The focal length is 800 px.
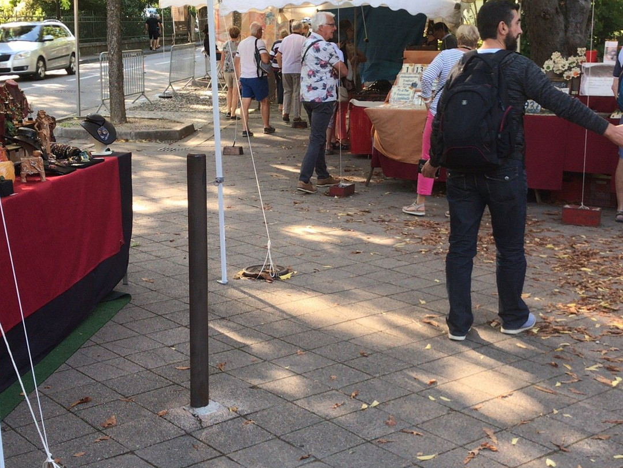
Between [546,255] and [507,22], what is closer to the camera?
[507,22]

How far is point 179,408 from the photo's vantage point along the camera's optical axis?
400 cm

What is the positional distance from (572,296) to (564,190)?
3596 millimetres

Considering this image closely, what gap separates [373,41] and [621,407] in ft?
39.4

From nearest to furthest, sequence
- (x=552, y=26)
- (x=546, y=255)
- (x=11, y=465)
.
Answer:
(x=11, y=465), (x=546, y=255), (x=552, y=26)

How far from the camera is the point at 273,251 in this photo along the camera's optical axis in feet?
23.0

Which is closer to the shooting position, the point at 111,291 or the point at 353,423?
the point at 353,423

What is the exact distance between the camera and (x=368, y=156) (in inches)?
491

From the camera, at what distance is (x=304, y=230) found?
781cm

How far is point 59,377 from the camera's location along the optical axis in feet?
14.4

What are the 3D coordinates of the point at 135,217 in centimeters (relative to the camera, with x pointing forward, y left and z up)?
(827, 183, 17)

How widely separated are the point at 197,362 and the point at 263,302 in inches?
71.3

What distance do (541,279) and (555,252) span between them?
90cm

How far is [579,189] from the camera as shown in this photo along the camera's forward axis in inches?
357

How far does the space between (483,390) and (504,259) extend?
996 millimetres

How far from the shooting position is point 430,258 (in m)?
6.82

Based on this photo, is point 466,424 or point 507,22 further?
point 507,22

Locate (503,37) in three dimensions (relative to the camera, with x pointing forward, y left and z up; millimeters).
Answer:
(4687, -1128, 1153)

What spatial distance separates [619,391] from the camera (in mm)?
4253

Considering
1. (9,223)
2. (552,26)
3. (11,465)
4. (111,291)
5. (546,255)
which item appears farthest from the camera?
(552,26)

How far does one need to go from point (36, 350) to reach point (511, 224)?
2852 mm

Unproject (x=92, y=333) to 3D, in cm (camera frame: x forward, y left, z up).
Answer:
(505, 139, -63)

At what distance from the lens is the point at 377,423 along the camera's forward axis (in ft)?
12.7
